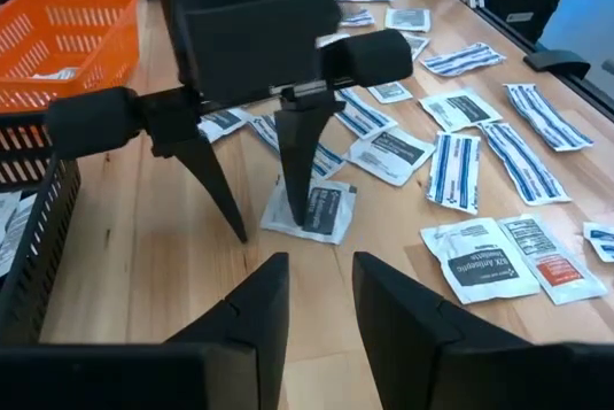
Query: If the blue-striped packet at (x=560, y=134) were spun around to face directly away from the bandage packet at (x=393, y=155), which side of the picture would it be facing, left or right?
Result: right
Query: If a cursor moved straight across the picture from left to right, would it pass the white packet at (x=487, y=272) before the bandage packet at (x=393, y=155)?
Result: no
Query: Suppose a check flags an error unless the blue-striped packet at (x=560, y=134) sits right of the gripper from the camera's view. Would the check pass?
Result: yes
Query: Compared with the spot now at the image centre, does the white packet at (x=487, y=272) slip out of the picture earlier or later when the camera turns right?
Result: later
